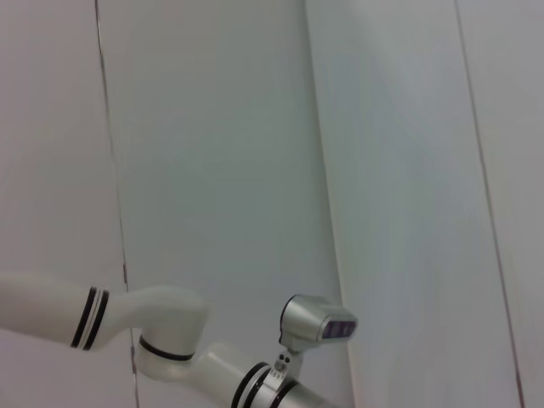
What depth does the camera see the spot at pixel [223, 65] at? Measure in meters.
around 0.860m

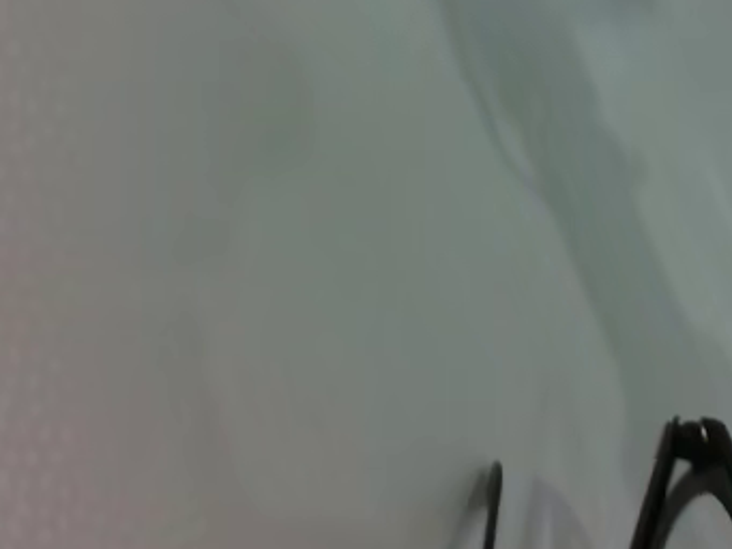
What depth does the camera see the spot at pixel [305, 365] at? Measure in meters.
around 0.208m

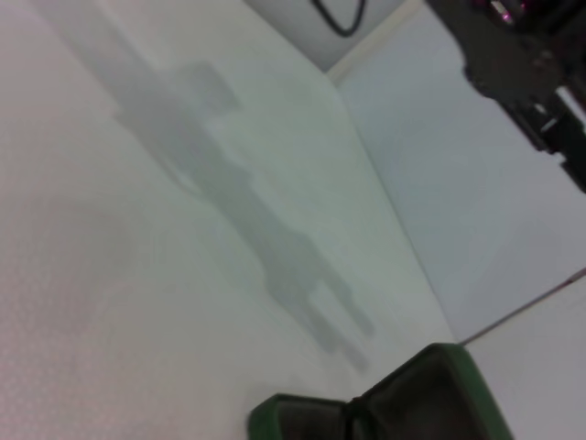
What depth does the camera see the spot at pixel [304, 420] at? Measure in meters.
around 0.239m

